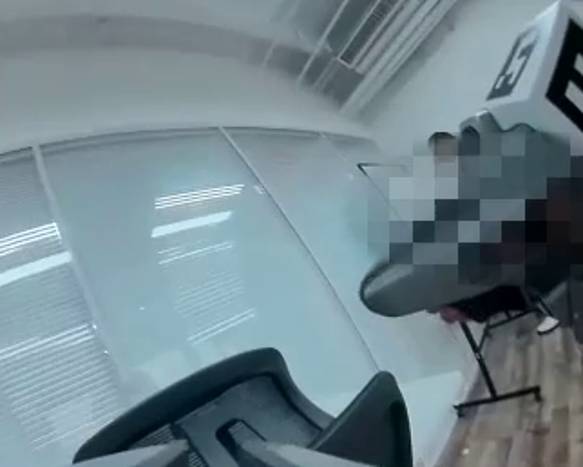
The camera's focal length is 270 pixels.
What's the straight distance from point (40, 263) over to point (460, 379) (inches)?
100.3 in
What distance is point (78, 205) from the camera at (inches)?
36.6 in
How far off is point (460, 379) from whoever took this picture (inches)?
68.5 in
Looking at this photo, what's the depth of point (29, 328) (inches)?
22.8 in
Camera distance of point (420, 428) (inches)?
49.6 in
